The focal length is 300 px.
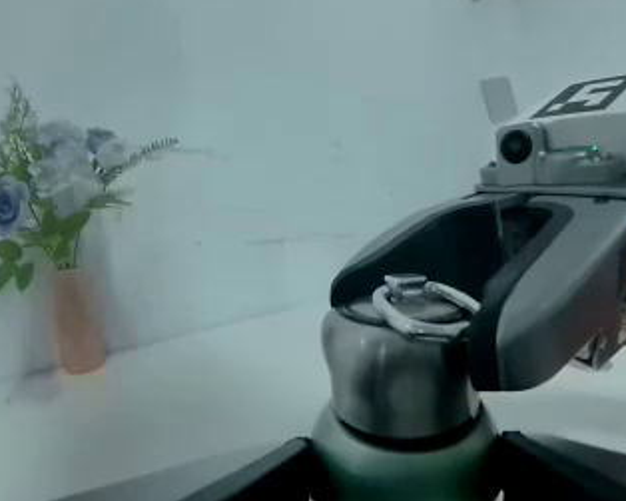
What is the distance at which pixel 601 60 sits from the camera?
0.857m

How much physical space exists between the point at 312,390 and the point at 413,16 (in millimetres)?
1113

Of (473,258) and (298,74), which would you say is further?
(298,74)

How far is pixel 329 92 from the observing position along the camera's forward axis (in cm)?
65.2

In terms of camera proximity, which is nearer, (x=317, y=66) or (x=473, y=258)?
(x=473, y=258)

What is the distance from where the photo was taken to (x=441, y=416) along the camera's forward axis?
79mm

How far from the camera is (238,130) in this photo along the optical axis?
53.1 centimetres

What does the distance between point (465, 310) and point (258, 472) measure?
0.081 metres

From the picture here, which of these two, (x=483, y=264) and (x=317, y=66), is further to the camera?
(x=317, y=66)

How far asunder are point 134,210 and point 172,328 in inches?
7.28

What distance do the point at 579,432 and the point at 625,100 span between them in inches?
9.92

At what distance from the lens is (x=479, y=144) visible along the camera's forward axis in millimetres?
1190

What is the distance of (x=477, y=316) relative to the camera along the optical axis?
0.058 meters

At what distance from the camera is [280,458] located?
0.087 meters

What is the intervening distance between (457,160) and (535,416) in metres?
1.048

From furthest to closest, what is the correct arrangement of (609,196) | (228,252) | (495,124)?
(495,124), (228,252), (609,196)

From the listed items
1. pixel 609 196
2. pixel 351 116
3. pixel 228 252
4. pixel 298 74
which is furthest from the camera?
pixel 351 116

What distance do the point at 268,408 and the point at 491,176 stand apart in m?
0.278

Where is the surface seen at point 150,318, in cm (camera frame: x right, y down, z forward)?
(-25.2, 9.6, 45.2)

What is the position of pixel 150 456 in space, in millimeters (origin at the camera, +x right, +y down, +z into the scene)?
(-142, 158, 210)

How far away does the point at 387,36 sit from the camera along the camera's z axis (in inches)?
30.13

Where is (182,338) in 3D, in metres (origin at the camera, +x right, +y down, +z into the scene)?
(-0.211, 0.133, 0.470)

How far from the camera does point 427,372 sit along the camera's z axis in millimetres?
77
